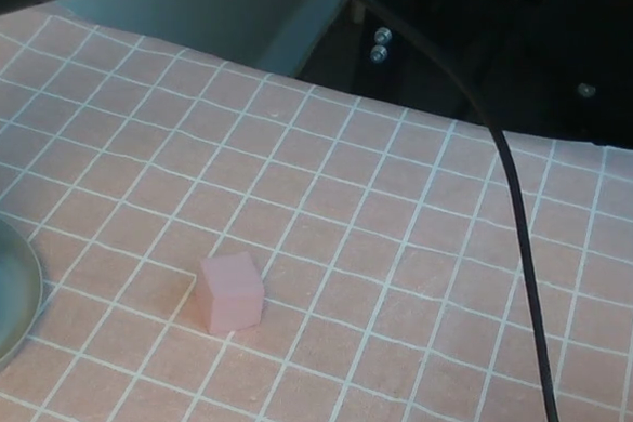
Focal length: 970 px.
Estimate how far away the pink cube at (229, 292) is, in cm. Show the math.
Real size ~ 5.1 cm
Endpoints: (223, 256), (236, 330)
Size in pixels = sqrt((236 - 223)**2 + (330 - 256)**2) = 75 px
Distance from the camera = focal length * real size / size in pixels = 970 * 5.1 / 75 = 66.0 cm
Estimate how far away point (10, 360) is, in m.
0.62
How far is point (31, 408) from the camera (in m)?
0.60
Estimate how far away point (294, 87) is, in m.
0.88
